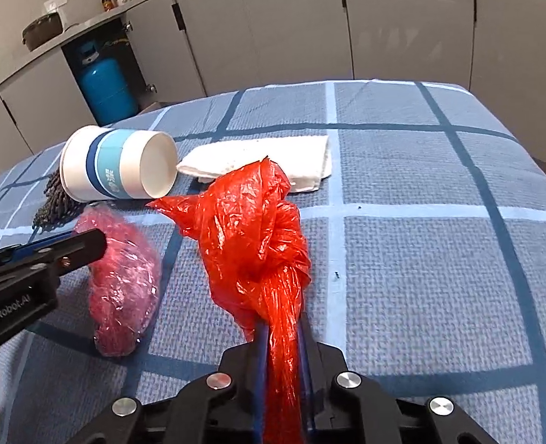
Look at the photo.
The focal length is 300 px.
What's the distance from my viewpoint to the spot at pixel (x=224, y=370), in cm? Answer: 8.0 cm.
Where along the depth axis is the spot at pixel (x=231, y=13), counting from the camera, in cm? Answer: 107.5 cm.
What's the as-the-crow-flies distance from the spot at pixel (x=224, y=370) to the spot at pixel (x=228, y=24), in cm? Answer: 140.4 cm.
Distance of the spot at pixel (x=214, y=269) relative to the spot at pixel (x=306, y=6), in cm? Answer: 113.9 cm.
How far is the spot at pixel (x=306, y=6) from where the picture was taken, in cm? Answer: 90.6 cm.
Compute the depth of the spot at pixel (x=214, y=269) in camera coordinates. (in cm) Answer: 12.0 cm.
